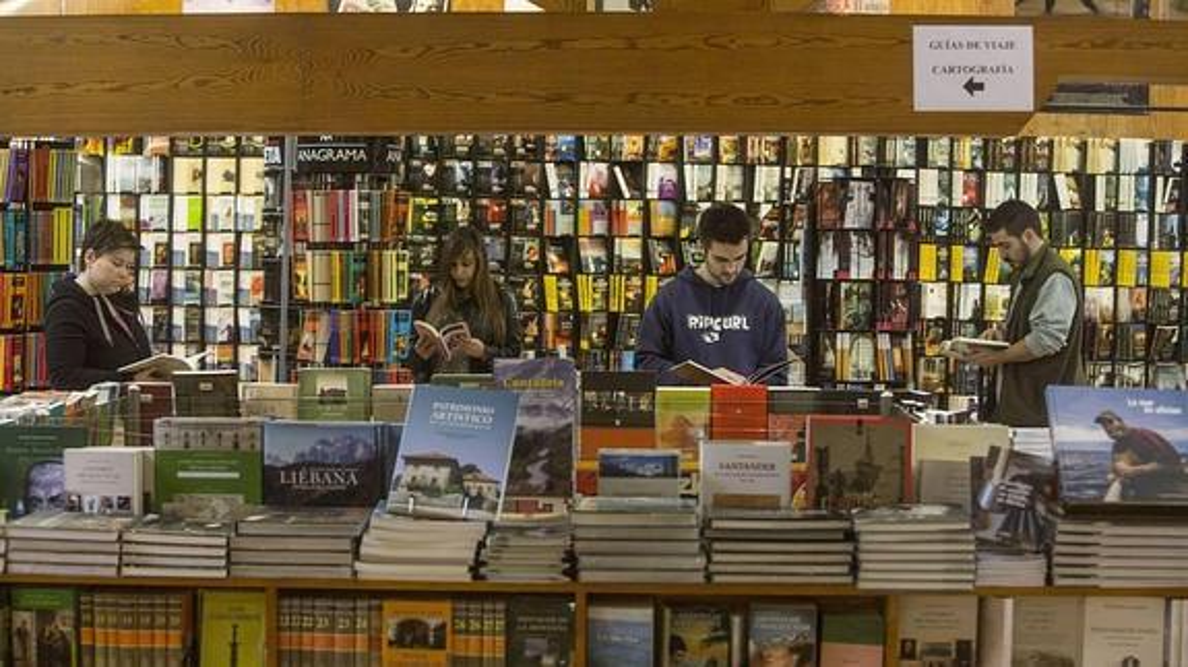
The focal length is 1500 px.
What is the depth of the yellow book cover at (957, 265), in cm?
1018.0
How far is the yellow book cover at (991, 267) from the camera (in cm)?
1021.9
